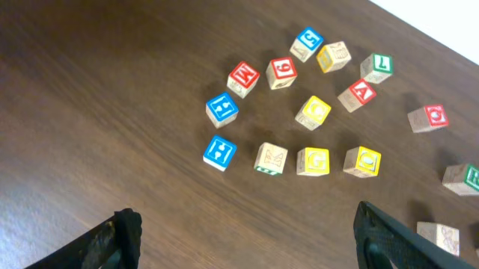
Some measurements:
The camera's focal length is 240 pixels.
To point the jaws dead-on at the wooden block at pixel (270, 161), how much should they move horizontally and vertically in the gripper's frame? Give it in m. Right 0.037 meters; down 0.083 meters
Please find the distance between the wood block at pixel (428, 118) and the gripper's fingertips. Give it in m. 0.362 meters
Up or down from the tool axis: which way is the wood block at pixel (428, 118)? Down
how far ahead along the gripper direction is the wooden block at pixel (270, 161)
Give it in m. 0.174 meters
